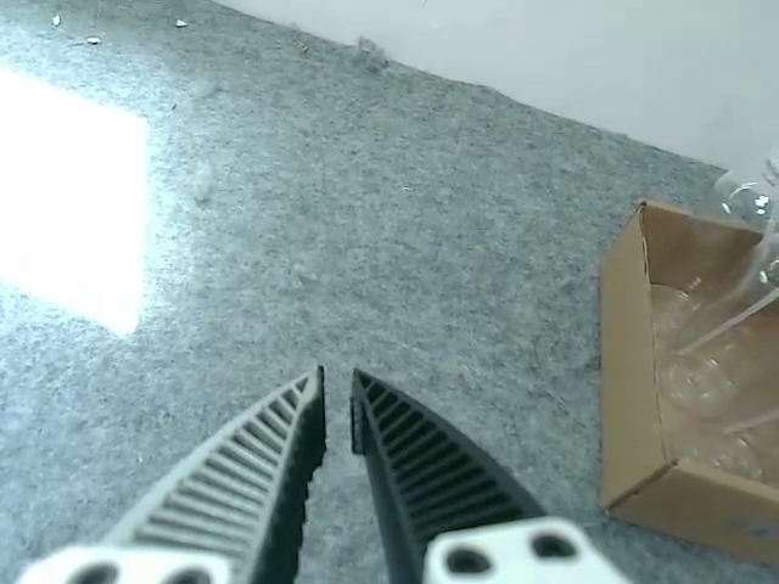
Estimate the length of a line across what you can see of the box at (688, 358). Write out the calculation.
Physical size ≈ 17.4 cm
Endpoints: (688, 214), (688, 540)
Apparent size = 540 - 214 = 326 px
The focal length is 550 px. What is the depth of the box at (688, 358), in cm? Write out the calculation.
Distance from the camera = focal length · physical size / apparent size = 550 · 17.4 / 326 = 29.4 cm
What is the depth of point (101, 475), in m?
0.248
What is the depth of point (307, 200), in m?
0.389
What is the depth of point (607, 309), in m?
0.331
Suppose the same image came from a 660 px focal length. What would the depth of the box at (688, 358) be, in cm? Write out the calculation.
Distance from the camera = focal length · physical size / apparent size = 660 · 17.4 / 326 = 35.2 cm
